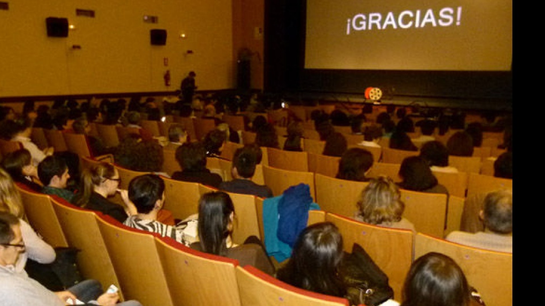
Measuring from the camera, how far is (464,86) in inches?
487

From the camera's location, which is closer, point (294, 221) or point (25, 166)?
point (294, 221)

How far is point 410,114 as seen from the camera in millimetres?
11976

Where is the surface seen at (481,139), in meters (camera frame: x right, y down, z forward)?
(3.00, -0.19, 6.73)

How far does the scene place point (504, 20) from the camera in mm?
11442

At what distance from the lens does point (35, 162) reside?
15.7 feet

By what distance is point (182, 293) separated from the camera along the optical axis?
2027mm

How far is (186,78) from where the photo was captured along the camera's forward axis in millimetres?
14518

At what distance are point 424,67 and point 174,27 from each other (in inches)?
310

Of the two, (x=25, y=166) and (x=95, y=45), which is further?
(x=95, y=45)

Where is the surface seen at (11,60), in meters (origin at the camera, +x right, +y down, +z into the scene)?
(-6.54, -2.32, 10.74)

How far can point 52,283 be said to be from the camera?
228 centimetres

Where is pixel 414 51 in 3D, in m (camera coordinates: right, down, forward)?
(3.89, -2.79, 12.80)

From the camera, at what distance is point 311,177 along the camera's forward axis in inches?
153

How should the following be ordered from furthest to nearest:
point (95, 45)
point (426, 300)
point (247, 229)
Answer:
point (95, 45)
point (247, 229)
point (426, 300)

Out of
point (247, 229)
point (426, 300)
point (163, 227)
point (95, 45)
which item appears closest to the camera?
point (426, 300)

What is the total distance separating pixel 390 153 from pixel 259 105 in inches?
219

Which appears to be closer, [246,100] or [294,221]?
[294,221]

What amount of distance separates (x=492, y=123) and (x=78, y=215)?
29.2 ft

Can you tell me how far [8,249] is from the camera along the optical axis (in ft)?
5.56

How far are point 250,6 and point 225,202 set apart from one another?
49.1 ft

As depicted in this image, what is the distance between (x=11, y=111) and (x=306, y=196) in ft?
23.8

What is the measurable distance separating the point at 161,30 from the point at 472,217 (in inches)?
492
